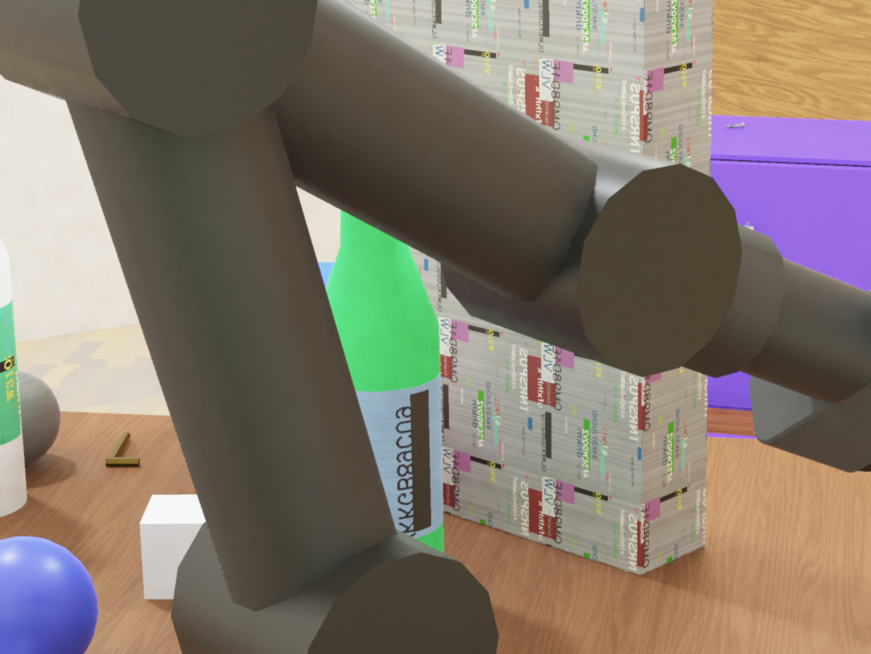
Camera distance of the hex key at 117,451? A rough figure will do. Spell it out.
Fifty-two inches.

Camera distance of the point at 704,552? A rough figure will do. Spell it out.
Forty-six inches.

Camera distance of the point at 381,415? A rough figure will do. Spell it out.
Forty-two inches.

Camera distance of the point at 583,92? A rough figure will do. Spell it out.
Forty-three inches.

